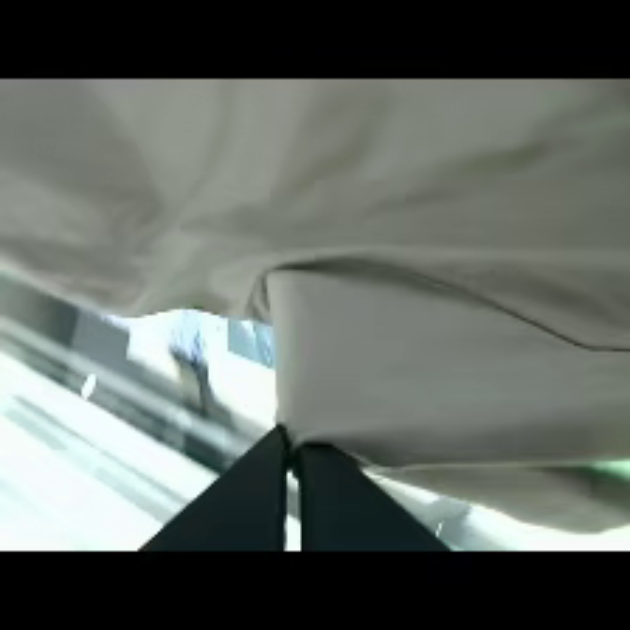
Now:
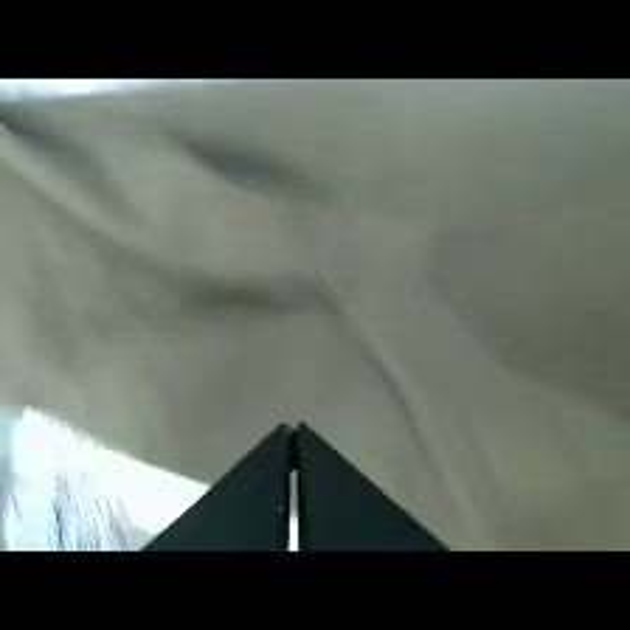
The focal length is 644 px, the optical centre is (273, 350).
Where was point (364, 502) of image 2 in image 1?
on the gripper
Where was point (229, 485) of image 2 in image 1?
on the gripper
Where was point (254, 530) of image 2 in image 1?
on the gripper
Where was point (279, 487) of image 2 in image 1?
on the gripper
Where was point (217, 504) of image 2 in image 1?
on the gripper
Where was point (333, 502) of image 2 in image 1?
on the gripper
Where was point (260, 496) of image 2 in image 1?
on the gripper
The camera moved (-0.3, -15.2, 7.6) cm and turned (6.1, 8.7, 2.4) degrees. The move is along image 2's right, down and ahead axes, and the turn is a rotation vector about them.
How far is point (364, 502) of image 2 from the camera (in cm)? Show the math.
In image 1: it moves with the camera, so can't triangulate
Depth by eye ≈ 11.9 cm
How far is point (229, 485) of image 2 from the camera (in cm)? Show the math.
In image 1: it moves with the camera, so can't triangulate
Depth by eye ≈ 12.6 cm
